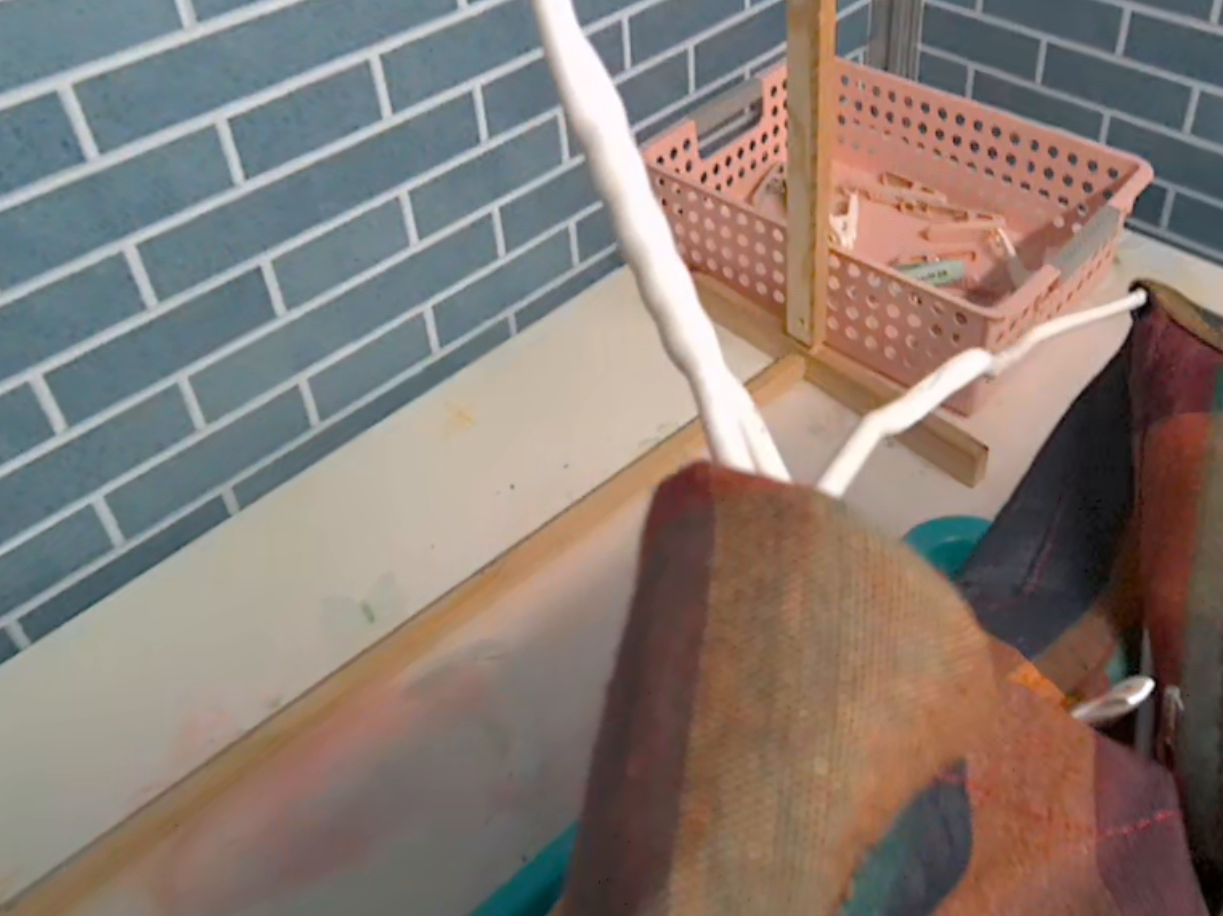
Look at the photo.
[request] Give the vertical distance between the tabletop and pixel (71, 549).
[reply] Approximately 2.5 cm.
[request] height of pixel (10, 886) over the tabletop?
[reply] Approximately 0.0 cm.
